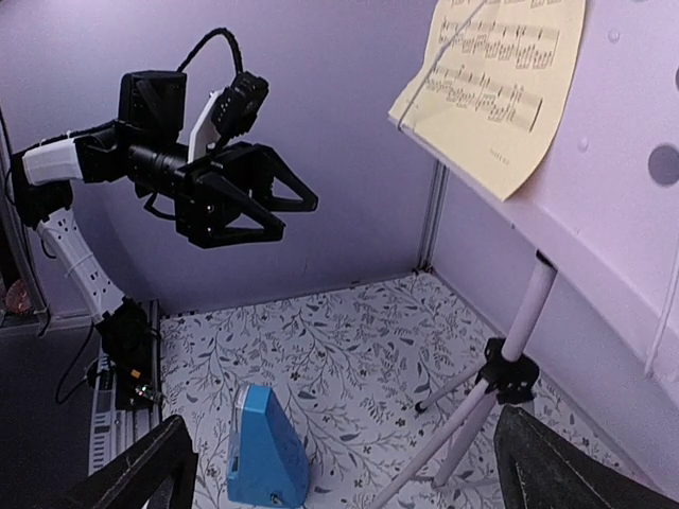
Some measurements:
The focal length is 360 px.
> If I'm the end effector, what's the offset to the tripod leg at (460, 444) from my fingertips?
13.7 cm to the right, 26.7 cm down, 17.0 cm forward
> How far ahead along the tool axis is the stand at (507, 375) from the TCP?
14.7 cm
> Which way is the stand at (507, 375) from the gripper, left or right?
Right
